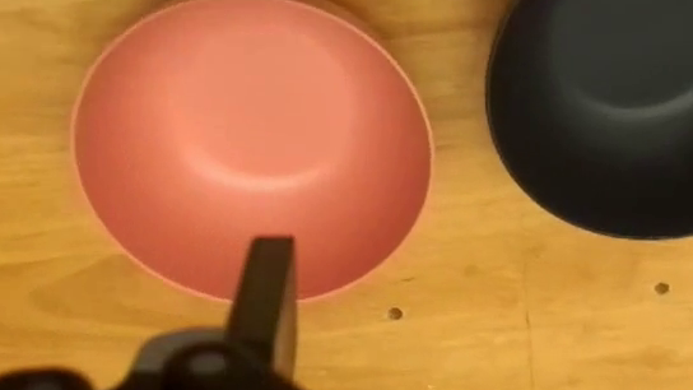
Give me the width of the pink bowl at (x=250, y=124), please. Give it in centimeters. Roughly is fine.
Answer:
17 cm.
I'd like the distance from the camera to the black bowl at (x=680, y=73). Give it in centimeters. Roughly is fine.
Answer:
48 cm.
